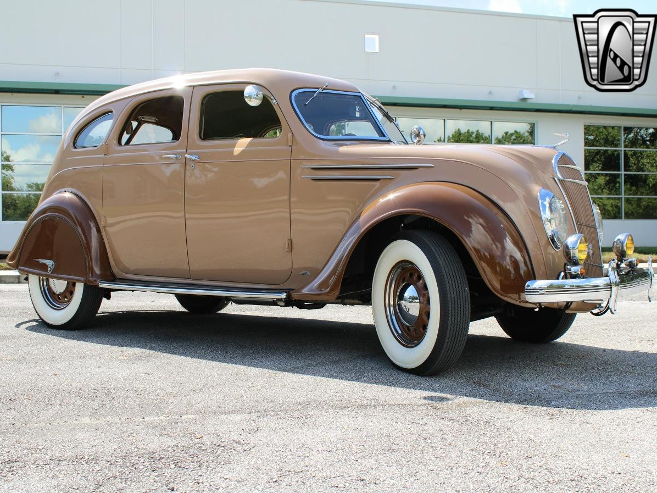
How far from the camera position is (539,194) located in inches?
157

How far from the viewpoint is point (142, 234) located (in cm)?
562

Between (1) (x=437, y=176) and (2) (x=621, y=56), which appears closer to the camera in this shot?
(1) (x=437, y=176)

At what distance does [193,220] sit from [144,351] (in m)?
1.06

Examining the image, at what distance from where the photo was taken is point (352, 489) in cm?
247

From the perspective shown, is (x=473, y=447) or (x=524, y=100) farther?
(x=524, y=100)

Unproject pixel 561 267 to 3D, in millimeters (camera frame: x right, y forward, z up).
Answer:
(1362, 3986, -125)

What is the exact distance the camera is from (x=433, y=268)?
13.1ft

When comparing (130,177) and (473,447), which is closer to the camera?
(473,447)

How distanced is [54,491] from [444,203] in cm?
255

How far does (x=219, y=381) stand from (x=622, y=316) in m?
4.54

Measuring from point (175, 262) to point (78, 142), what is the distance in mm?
1793

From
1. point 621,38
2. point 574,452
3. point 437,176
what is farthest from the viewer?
point 621,38

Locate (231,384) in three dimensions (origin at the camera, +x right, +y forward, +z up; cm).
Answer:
(-58, 403, -82)

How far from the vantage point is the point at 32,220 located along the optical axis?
246 inches

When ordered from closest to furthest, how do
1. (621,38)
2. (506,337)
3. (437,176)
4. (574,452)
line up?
(574,452), (437,176), (506,337), (621,38)

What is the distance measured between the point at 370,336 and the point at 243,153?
1873mm

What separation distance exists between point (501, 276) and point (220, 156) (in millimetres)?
2384

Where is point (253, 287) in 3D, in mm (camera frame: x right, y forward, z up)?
(-550, 4973, -302)

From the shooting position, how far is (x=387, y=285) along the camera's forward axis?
436 centimetres

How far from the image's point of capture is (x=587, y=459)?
2.77 m

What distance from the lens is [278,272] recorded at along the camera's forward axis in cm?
493

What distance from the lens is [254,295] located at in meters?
4.75
